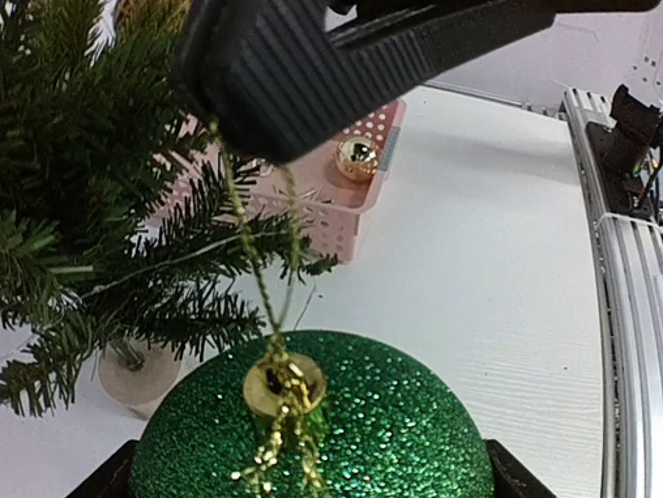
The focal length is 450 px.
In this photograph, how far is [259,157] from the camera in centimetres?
5.0

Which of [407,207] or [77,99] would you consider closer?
[77,99]

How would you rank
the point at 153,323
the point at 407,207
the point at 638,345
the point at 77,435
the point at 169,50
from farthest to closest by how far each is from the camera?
1. the point at 407,207
2. the point at 638,345
3. the point at 77,435
4. the point at 153,323
5. the point at 169,50

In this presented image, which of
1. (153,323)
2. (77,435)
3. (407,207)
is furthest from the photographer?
(407,207)

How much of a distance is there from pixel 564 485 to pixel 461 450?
34.8 cm

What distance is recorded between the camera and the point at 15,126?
108 millimetres

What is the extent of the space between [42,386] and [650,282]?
22.29 inches

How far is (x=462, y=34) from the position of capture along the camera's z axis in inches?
2.61

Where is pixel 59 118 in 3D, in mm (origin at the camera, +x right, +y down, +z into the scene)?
(-89, -42, 122)

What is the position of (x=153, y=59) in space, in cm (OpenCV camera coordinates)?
(-7.4, -7.9, 16.3)

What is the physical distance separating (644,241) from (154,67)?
1.868ft

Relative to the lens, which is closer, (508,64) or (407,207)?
(407,207)

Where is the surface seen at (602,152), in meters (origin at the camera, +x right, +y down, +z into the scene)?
(0.401, -0.140, 0.564)

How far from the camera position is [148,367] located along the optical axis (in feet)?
1.08

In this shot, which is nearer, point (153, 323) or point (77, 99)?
point (77, 99)

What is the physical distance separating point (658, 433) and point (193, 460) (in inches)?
17.69

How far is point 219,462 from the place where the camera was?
0.06 metres

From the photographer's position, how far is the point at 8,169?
11.1cm

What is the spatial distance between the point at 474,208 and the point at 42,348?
18.62 inches

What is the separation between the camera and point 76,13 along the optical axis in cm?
15.0

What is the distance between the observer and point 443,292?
437 millimetres

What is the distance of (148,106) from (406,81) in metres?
0.12

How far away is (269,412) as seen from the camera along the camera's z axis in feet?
0.20
